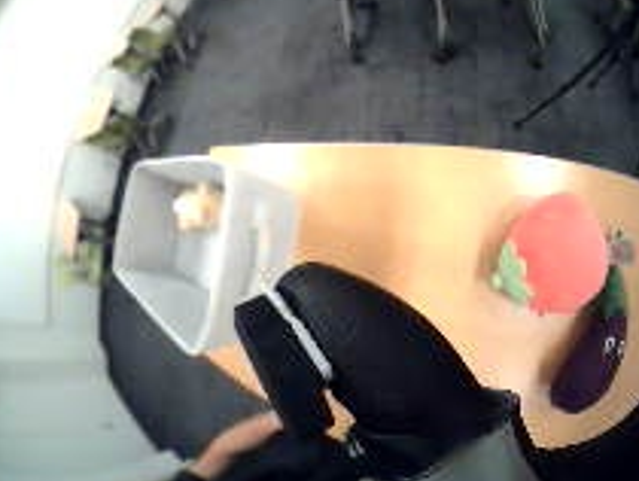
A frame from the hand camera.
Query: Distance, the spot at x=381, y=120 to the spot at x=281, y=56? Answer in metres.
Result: Approximately 0.94 metres
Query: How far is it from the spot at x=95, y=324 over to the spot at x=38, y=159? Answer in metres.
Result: Approximately 2.30 metres
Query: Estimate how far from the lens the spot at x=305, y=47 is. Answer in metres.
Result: Approximately 1.26 metres
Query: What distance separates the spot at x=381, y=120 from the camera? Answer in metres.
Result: Approximately 1.08 metres
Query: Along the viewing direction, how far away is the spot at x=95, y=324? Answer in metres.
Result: Approximately 2.27 metres
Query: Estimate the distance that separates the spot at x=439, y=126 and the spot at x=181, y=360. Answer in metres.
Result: Approximately 2.28 metres
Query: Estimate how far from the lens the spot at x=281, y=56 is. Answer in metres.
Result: Approximately 1.34 metres
